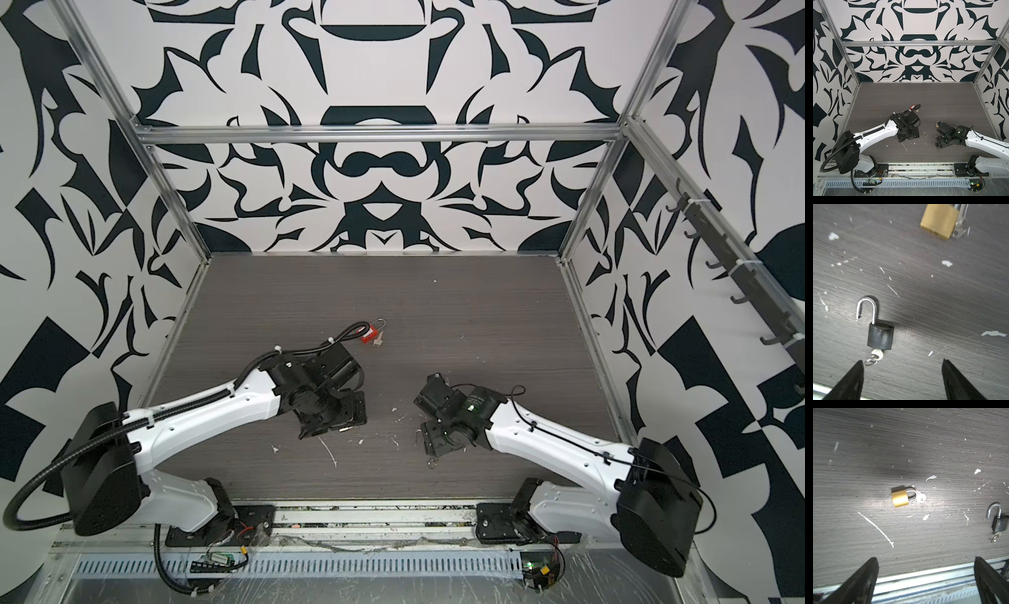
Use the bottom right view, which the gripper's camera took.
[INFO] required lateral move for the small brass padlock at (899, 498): left
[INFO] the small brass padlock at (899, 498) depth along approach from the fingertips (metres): 0.070
